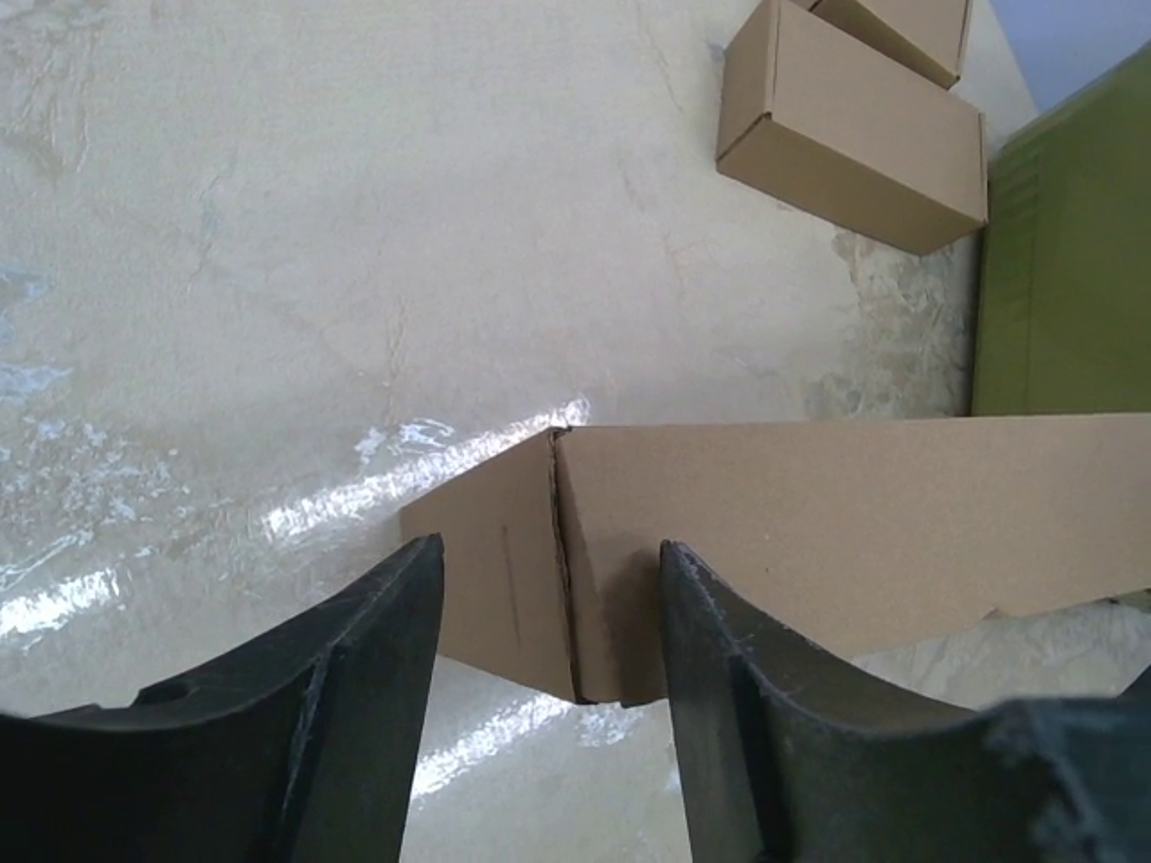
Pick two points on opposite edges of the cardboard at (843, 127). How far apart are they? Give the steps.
Actual size ≈ 19.0 cm
Edge pixels: (725, 73), (984, 192)
Apparent size = √((984 − 725)² + (192 − 73)²) = 285 px
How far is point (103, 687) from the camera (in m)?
0.259
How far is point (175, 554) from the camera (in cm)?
27.7
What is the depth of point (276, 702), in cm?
6.8
